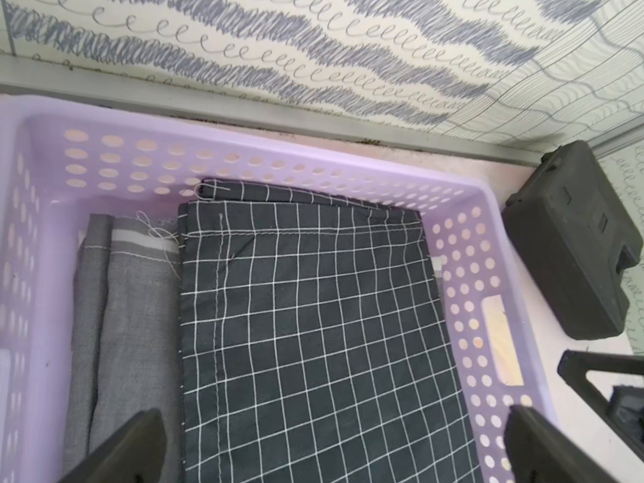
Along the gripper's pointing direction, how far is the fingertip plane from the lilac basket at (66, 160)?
Still 11.1 cm.

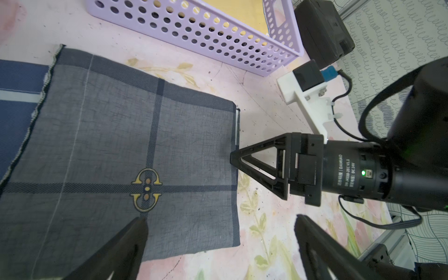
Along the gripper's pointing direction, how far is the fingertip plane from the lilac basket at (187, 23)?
Still 18.9 cm.

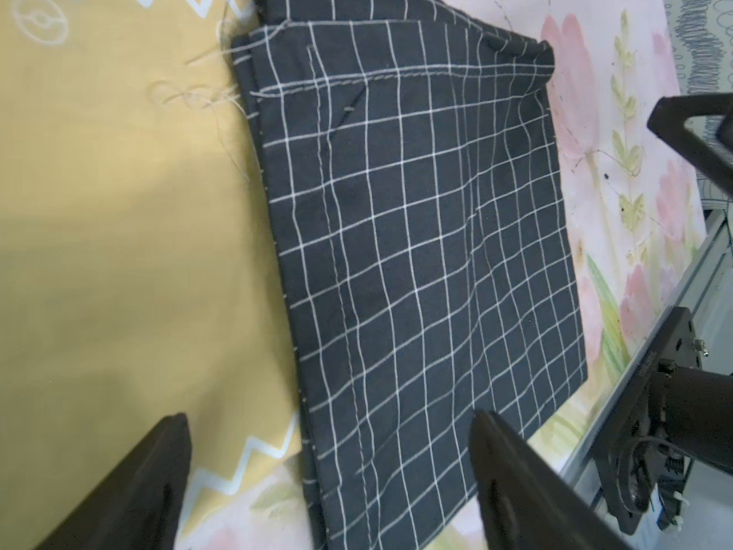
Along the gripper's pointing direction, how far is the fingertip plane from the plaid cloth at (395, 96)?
Still 10.0 cm.

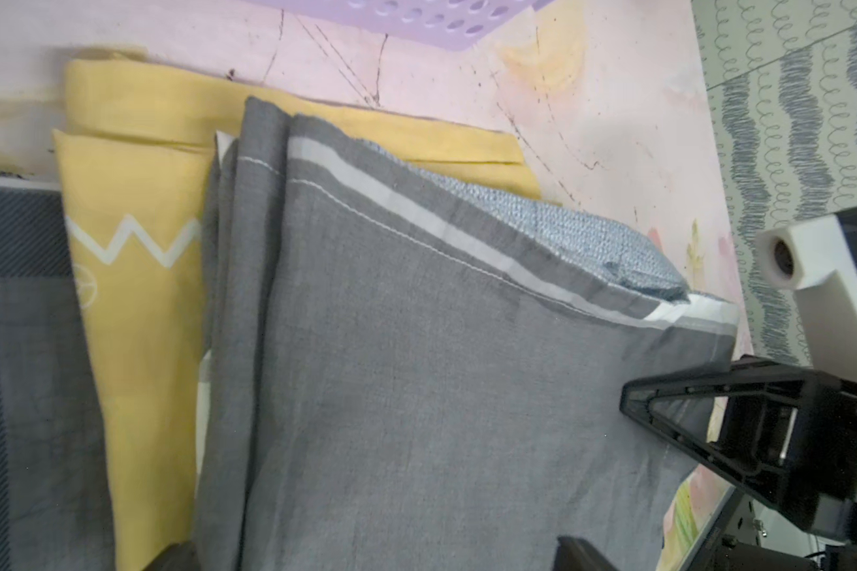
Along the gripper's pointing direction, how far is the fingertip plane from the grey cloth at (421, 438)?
Still 6.3 cm.

